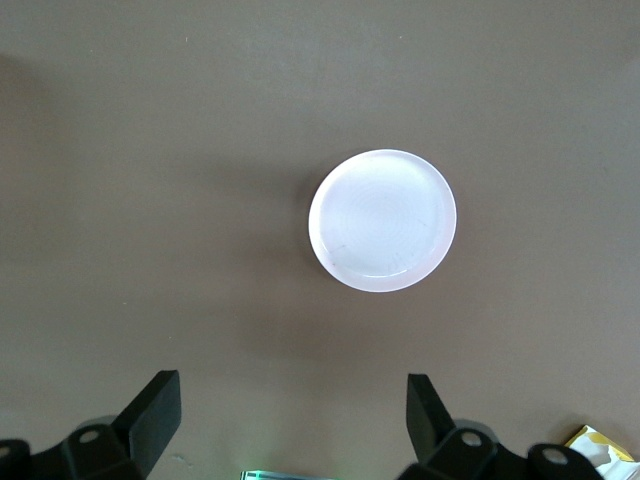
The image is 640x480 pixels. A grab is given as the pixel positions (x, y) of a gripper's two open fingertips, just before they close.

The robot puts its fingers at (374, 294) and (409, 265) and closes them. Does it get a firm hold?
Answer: No

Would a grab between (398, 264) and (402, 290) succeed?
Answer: Yes

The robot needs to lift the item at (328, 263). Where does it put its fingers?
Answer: [[375, 264], [375, 296]]

